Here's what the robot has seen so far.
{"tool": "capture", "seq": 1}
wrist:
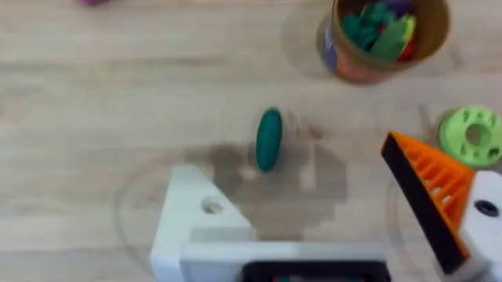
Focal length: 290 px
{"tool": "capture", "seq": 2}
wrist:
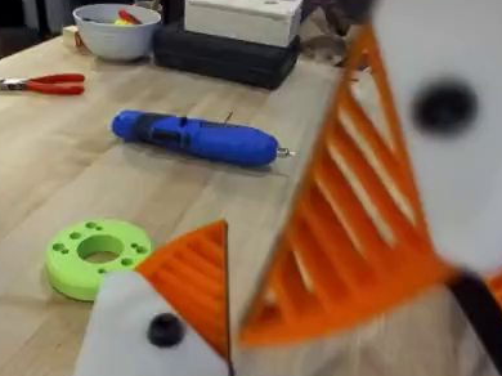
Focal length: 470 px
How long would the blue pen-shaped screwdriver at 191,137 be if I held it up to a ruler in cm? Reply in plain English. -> 23.1 cm or so.
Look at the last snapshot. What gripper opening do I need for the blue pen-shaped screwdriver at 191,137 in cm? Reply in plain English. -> About 4.4 cm across.
